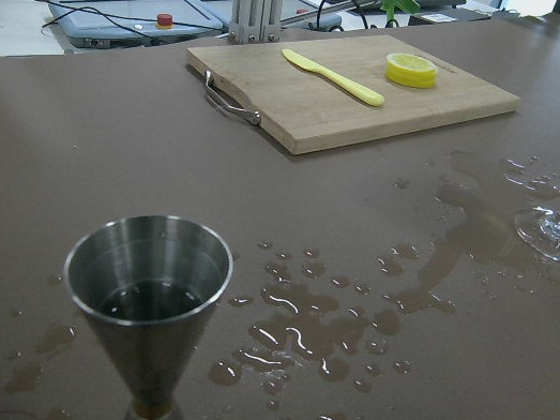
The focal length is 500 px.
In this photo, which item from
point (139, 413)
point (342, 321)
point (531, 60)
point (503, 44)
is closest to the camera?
point (139, 413)

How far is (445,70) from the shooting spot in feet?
2.109

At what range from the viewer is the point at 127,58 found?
0.581 meters

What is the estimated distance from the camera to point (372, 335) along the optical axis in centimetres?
28.7

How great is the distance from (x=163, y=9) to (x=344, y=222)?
0.823 metres

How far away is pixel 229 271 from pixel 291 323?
5.92 inches

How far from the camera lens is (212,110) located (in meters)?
0.497

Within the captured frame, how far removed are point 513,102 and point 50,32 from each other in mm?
801

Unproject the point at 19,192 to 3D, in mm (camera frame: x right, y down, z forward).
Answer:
(-185, -13, 351)

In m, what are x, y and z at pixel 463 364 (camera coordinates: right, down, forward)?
(0.101, 0.086, 0.279)

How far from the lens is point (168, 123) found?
46.3cm

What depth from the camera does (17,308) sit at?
269 millimetres

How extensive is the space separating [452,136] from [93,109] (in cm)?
35.9

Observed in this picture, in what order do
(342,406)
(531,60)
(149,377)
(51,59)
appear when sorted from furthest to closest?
(531,60) > (51,59) > (342,406) > (149,377)

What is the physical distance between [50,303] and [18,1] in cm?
101.8

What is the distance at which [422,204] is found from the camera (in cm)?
40.8

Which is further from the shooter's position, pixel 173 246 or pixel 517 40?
pixel 517 40

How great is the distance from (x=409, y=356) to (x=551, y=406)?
0.076 metres

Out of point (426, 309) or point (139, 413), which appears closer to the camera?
point (139, 413)

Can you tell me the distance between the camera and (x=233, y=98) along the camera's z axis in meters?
0.514

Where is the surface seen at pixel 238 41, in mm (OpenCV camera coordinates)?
(-56, -225, 662)

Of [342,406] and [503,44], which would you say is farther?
[503,44]

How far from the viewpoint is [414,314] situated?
1.003 ft
